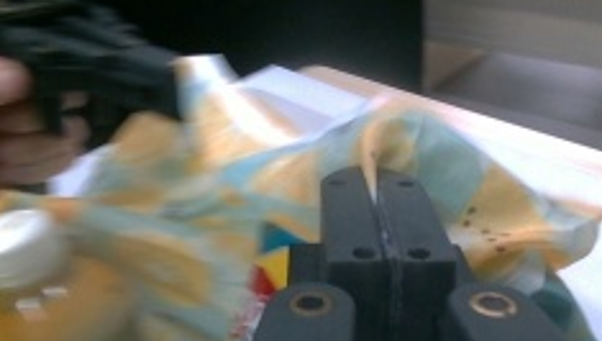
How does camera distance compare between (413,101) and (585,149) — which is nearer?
(585,149)

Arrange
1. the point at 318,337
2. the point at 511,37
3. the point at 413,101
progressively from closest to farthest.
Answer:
the point at 318,337, the point at 413,101, the point at 511,37

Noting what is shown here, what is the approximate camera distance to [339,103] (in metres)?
0.632

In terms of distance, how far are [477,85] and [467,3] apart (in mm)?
414

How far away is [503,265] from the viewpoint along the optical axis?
123 millimetres

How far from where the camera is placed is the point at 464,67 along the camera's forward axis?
2073mm

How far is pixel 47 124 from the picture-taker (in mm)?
267

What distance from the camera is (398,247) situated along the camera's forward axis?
0.083m

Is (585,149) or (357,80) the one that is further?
(357,80)

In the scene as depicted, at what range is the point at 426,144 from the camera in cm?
13.7

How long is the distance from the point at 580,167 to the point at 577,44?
117.0 centimetres

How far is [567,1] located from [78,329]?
151.2cm

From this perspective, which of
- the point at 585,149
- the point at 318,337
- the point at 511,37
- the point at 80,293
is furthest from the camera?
the point at 511,37

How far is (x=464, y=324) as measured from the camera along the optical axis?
66 mm

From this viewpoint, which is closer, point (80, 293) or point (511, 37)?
point (80, 293)

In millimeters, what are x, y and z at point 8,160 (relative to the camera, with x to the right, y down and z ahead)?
(-148, -5, 285)

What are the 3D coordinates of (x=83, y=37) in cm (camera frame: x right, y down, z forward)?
(-10.0, -6.1, 25.9)

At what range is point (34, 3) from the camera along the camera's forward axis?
0.852 feet

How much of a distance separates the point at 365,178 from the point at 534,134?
1.506 feet

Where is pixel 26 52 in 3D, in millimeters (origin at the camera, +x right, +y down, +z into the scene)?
(-115, -50, 237)

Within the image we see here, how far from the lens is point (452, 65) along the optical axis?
202.5 cm
